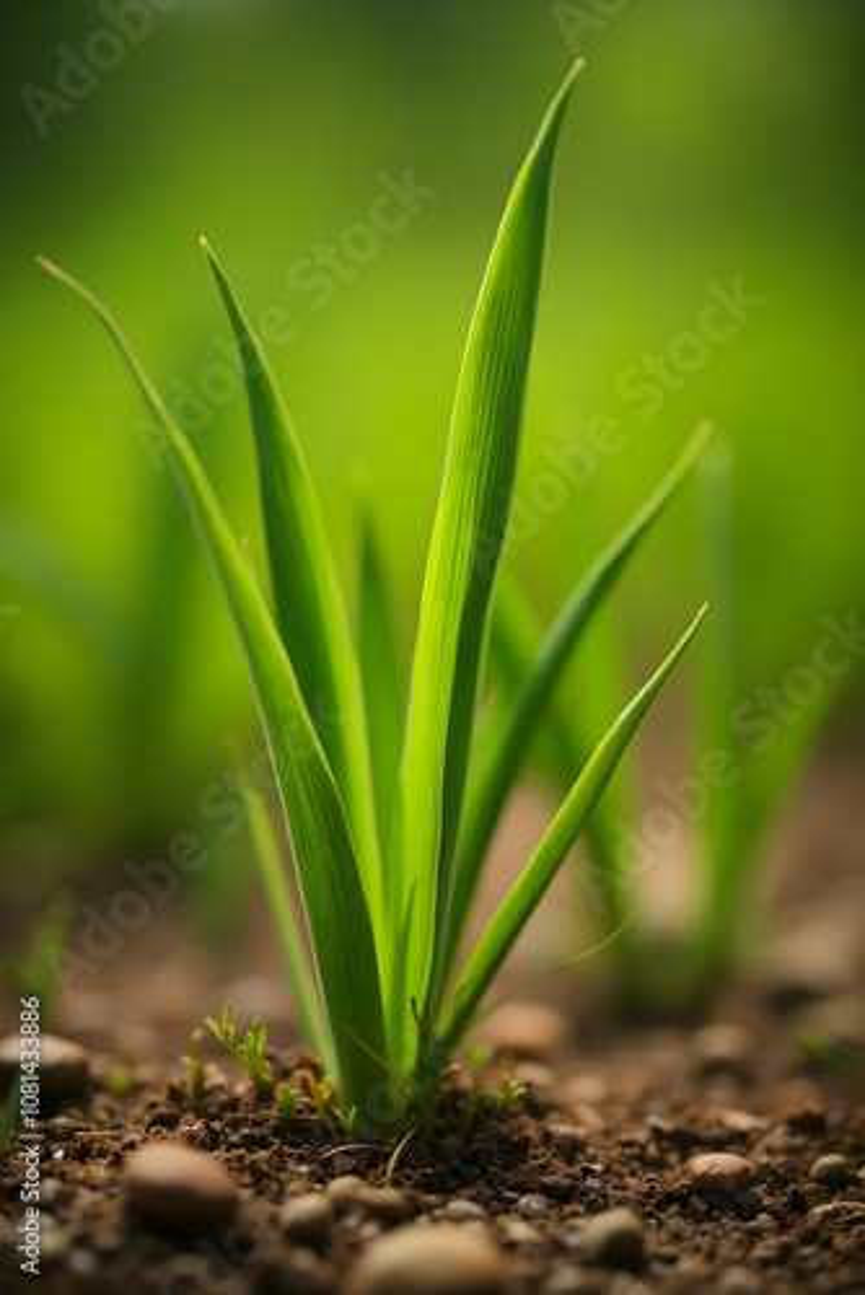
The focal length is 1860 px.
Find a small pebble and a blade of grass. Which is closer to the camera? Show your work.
Small pebble: at (179, 1187), depth ~ 22.8 cm
Blade of grass: at (470, 571), depth ~ 25.3 cm
Comparison: 22.8 < 25.3
Closer to the camera: small pebble
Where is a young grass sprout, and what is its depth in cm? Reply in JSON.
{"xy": [314, 672], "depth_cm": 26.4}
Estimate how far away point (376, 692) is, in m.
0.285
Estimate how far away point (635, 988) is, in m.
0.386
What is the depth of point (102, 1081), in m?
0.302
